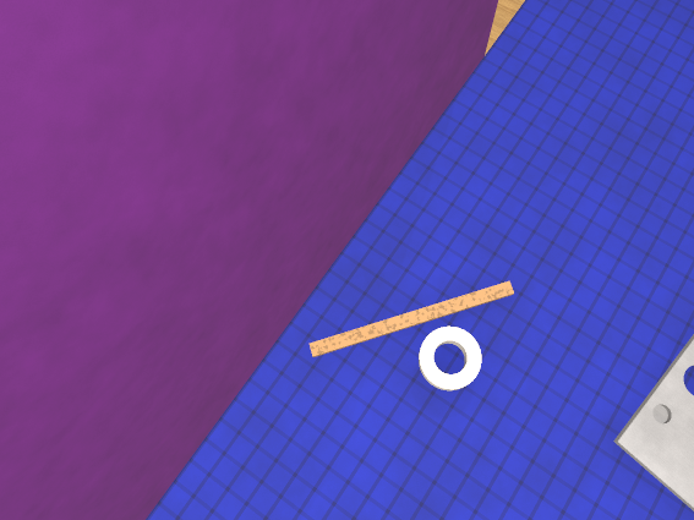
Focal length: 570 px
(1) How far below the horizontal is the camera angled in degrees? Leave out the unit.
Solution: 73
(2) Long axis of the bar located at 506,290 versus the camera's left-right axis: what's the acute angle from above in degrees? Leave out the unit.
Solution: 16
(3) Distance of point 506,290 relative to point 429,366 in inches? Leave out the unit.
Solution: 4
